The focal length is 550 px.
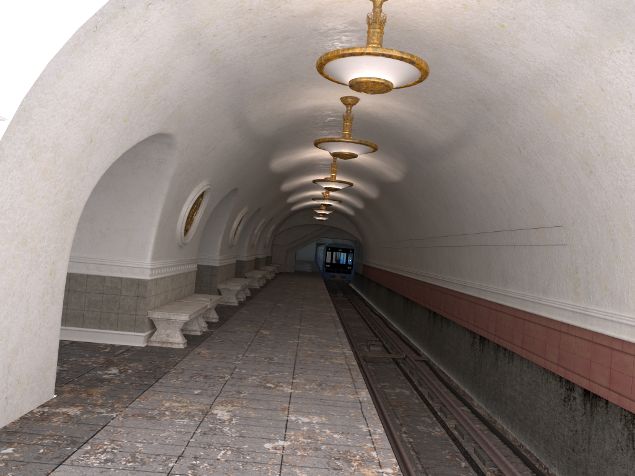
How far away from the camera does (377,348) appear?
15.0m

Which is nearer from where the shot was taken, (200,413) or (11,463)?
(11,463)

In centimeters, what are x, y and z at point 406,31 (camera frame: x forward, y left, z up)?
(579, -94, 218)

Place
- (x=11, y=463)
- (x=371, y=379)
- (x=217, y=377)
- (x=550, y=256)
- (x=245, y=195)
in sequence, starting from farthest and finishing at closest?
(x=245, y=195) → (x=371, y=379) → (x=550, y=256) → (x=217, y=377) → (x=11, y=463)

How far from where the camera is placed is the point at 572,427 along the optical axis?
6740mm

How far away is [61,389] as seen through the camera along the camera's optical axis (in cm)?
552

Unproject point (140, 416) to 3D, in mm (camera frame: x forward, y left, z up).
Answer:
(4906, 1579, -1596)

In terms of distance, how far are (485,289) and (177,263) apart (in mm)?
5540

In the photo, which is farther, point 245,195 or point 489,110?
point 245,195

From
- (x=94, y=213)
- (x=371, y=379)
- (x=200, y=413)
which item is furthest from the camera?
(x=371, y=379)

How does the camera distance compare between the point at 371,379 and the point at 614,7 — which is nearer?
the point at 614,7

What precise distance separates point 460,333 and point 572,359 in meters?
5.23

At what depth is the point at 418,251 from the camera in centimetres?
1624

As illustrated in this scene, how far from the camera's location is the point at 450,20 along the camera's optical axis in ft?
17.3

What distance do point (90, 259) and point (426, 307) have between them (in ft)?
31.0

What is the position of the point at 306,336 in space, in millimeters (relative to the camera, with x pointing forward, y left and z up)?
(10109, 199, -1818)

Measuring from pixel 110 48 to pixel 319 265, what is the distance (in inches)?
1862

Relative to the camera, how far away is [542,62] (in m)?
5.16

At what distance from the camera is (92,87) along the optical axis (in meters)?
4.39

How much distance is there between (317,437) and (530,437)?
4.53m

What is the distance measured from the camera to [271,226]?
1054 inches

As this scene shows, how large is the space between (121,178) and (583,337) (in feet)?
20.7

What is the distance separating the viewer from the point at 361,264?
113ft
